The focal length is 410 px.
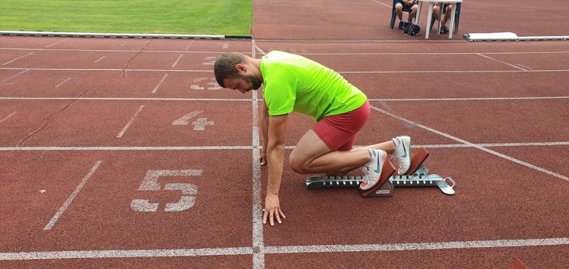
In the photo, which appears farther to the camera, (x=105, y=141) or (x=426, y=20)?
(x=426, y=20)

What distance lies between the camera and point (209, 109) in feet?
21.5

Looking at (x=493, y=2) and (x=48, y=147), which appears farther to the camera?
(x=493, y=2)

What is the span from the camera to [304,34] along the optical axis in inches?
536

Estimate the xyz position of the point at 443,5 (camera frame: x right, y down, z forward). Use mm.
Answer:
(5255, -4252, 13367)

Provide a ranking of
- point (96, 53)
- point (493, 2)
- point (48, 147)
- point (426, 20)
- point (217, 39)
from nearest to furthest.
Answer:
point (48, 147) → point (96, 53) → point (217, 39) → point (426, 20) → point (493, 2)

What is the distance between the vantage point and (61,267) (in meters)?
3.02

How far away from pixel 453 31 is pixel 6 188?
14.1 meters

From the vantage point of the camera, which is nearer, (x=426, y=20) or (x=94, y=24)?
(x=94, y=24)

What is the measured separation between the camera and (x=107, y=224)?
3.52 metres

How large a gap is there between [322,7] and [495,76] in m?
14.2

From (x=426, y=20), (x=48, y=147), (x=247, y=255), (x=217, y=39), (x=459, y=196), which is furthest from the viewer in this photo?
(x=426, y=20)

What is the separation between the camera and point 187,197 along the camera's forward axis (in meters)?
3.96

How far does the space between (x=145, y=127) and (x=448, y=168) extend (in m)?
3.98

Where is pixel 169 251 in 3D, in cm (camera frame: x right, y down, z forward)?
(-91, 92, 320)

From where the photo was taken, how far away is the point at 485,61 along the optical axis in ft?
32.8

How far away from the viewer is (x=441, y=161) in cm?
480

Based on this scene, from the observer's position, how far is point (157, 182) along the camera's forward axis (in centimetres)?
420

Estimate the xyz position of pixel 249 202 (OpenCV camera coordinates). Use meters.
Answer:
(-0.34, 0.66, 3.91)

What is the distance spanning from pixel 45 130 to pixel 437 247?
5.11 metres

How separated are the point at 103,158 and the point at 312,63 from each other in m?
2.78

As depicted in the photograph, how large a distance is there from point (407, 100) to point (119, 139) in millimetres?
4707

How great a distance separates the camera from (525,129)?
226 inches
